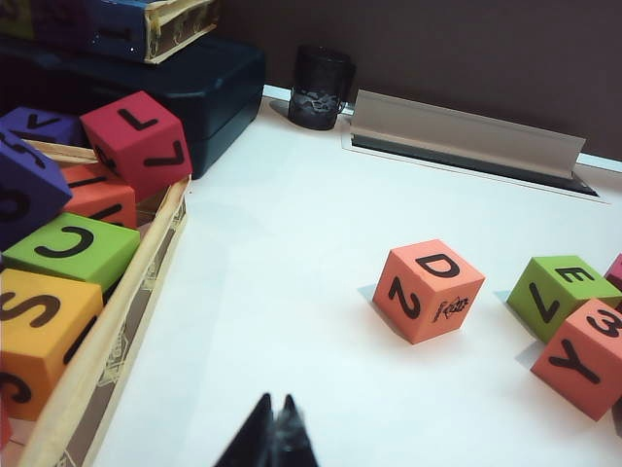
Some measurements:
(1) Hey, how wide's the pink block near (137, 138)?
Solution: 6.3 cm.
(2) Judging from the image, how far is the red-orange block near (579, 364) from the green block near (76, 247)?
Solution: 32.2 cm.
